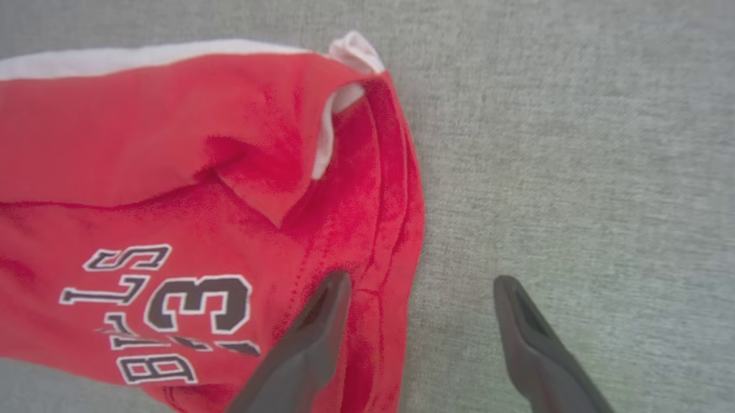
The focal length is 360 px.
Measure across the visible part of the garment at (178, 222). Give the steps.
Real size ≈ 12.9 cm
Opposite edges: (178, 45), (178, 410)
Apparent size = 410 - 45 = 365 px
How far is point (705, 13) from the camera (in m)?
0.098
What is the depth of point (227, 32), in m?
0.127
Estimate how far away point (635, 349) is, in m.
0.105
